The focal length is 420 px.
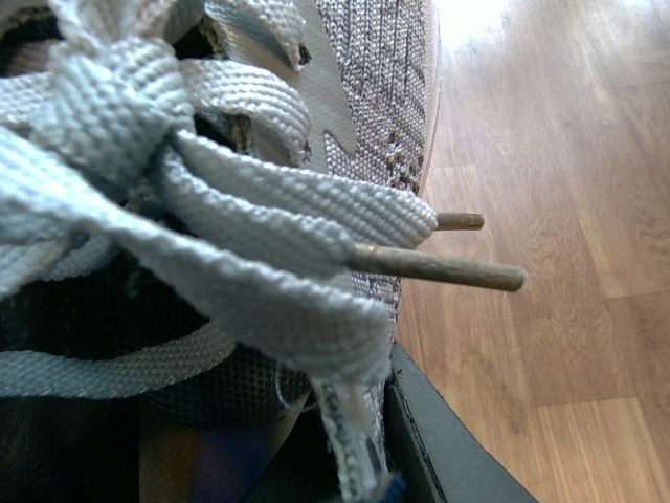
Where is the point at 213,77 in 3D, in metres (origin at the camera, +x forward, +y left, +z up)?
(0.069, 0.020, 0.030)

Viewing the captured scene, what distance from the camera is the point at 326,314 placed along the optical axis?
5.8 centimetres

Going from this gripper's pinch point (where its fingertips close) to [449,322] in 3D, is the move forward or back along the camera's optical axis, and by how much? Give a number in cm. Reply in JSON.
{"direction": "forward", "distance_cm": 44.9}

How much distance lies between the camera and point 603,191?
585mm

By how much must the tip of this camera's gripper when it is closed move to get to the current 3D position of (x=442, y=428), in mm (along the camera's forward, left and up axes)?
(-33, -10, -5)

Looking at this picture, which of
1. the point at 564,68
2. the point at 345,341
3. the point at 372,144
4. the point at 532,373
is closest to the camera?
the point at 345,341

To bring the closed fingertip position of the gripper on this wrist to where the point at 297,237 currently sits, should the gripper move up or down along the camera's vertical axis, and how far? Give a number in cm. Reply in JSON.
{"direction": "up", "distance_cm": 2.5}

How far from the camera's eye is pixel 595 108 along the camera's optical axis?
2.061 ft

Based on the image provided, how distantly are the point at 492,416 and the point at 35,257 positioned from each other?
546 millimetres

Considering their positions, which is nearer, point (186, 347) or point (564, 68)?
point (186, 347)

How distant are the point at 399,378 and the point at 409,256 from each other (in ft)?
0.087

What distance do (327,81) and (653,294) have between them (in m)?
0.624

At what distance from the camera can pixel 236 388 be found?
7.7cm

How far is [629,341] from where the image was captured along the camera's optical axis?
1.720 feet

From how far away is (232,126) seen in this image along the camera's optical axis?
70 mm

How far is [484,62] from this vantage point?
679mm

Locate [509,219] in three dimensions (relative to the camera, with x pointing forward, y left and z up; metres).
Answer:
(0.580, -0.243, 0.051)

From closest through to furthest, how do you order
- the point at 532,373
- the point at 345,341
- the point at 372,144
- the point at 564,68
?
1. the point at 345,341
2. the point at 372,144
3. the point at 532,373
4. the point at 564,68

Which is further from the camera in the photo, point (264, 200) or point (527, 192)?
point (527, 192)

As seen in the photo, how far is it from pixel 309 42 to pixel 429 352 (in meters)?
0.506

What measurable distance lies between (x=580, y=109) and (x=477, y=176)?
0.200m

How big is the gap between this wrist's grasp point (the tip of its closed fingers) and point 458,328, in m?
0.477

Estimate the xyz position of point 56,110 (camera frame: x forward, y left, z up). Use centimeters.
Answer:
(6.5, 4.4, 2.3)

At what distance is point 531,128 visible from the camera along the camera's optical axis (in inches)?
24.52

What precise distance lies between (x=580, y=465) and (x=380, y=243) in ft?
1.843

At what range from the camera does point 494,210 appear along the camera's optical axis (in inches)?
23.03

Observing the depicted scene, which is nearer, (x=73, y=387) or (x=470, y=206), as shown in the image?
(x=73, y=387)
